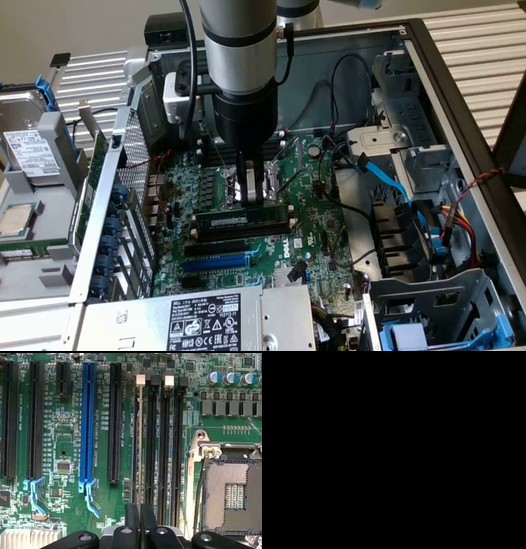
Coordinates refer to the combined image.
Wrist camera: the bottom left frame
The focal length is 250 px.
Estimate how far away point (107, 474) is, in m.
0.193
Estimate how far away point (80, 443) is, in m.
0.190
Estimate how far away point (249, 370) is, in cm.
19.5
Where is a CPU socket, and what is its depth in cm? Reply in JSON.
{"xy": [236, 494], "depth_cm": 19.3}
